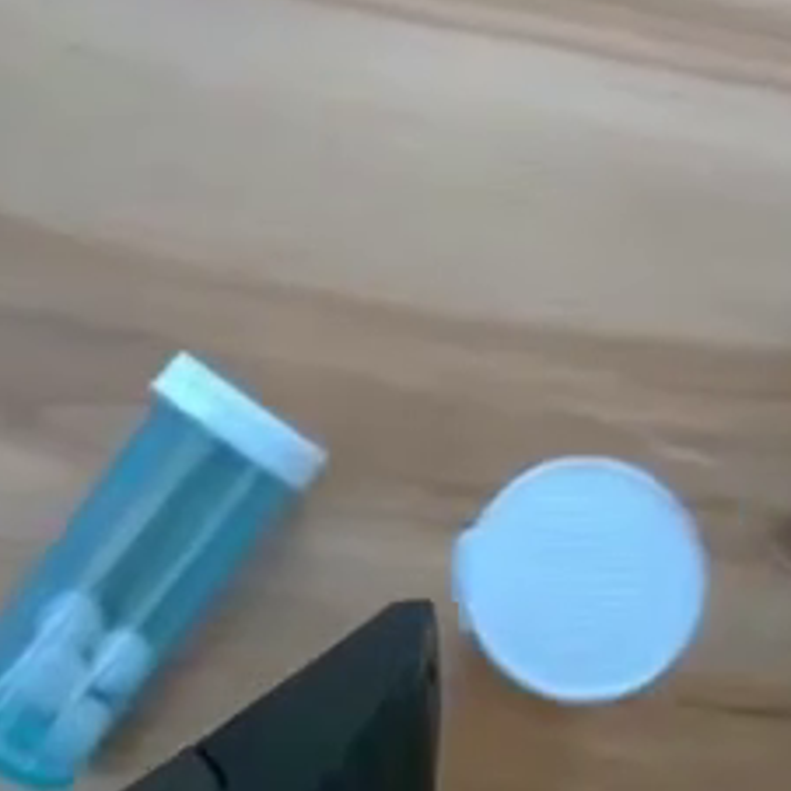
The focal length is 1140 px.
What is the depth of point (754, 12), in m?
0.200
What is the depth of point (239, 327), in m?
0.185
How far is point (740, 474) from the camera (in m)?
0.186
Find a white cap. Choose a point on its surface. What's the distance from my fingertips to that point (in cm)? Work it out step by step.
Where the fingertips would meet: pixel (676, 642), depth ≈ 10.9 cm
White cap: pixel (211, 400), depth ≈ 16.5 cm
Ahead = object depth - fingertip depth = 16.5 - 10.9 = 5.6 cm
Right of the fingertips ≈ -6.2 cm
Down from the fingertips ≈ -2.6 cm
Distance = √(ahead² + right² + down²) = √(5.6² + (-6.2)² + (-2.6)²) = 8.7 cm
